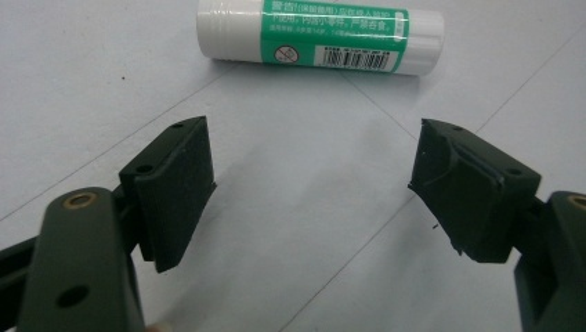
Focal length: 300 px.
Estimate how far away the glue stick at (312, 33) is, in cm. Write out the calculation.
Actual size ≈ 9.6 cm
Edge pixels: (197, 24), (442, 44)
Size in the image = √((442 − 197)² + (44 − 24)²) = 246 px
Distance = focal length × actual size / size in the image = 300 × 9.6 / 246 = 11.7 cm
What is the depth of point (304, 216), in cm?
11.2
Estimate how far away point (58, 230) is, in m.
0.060
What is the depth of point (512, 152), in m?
0.122
